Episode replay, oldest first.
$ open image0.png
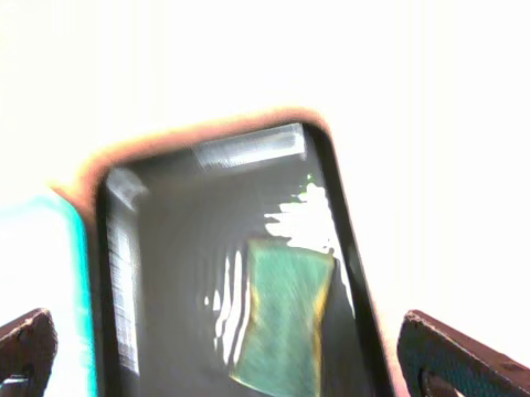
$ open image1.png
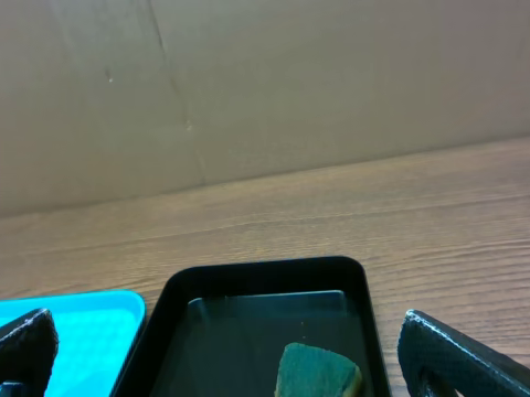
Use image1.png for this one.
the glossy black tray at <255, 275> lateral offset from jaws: 28 millimetres to the right.
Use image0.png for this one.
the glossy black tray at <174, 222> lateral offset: 43 millimetres to the left.
